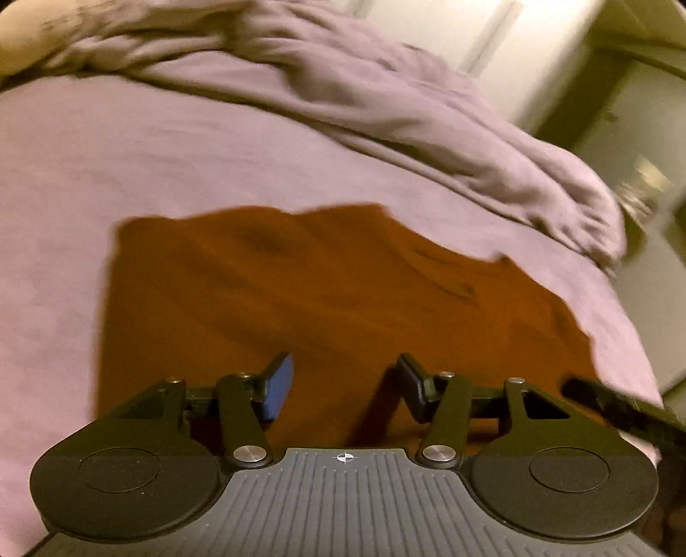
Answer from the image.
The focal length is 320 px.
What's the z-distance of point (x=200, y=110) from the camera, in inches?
14.2 inches.

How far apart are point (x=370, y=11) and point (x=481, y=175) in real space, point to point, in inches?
69.4 inches.

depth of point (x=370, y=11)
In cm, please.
145.0 centimeters.

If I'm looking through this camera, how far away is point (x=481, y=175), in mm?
508 millimeters.

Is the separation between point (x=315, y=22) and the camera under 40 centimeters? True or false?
False.

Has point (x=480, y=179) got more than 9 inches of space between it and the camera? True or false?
True.

